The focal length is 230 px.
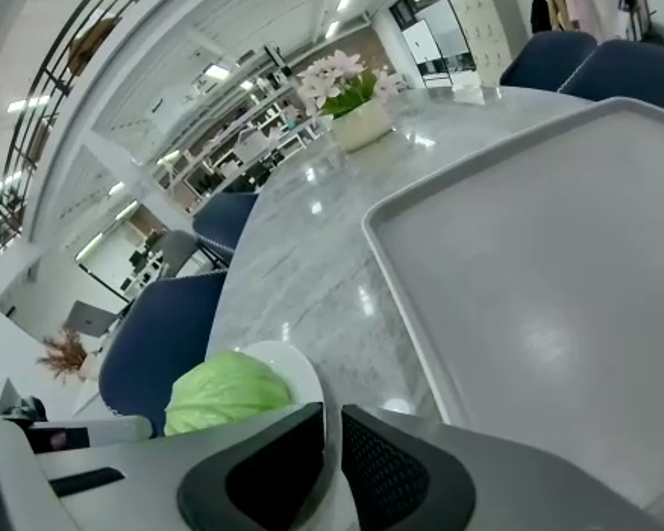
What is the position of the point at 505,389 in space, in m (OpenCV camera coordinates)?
(0.080, 0.054, 0.080)

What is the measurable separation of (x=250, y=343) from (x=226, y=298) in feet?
0.466

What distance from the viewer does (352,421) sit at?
0.082 meters

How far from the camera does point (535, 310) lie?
94 millimetres

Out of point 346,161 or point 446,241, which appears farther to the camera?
point 346,161

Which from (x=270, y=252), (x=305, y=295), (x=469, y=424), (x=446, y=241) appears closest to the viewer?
(x=469, y=424)

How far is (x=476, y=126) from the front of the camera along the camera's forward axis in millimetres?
292

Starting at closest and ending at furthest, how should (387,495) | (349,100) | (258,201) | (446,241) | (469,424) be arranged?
(387,495) → (469,424) → (446,241) → (349,100) → (258,201)

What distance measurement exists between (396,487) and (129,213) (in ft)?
23.283

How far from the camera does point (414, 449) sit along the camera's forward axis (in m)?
0.057

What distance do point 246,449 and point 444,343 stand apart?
107mm

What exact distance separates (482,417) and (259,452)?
94mm

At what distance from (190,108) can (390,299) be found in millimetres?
2916

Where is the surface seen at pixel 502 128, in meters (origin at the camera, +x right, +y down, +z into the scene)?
(0.230, -0.195, 0.255)

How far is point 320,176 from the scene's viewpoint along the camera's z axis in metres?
0.484

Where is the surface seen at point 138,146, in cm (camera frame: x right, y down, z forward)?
(-255.9, -168.2, 243.6)

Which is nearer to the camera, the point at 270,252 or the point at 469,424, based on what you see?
the point at 469,424

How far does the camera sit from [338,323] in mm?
177

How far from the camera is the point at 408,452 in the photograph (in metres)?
0.055

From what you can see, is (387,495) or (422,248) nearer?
(387,495)

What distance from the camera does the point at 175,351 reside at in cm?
35.2

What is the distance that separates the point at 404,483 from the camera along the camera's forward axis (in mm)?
53

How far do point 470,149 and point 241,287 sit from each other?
36.3 centimetres
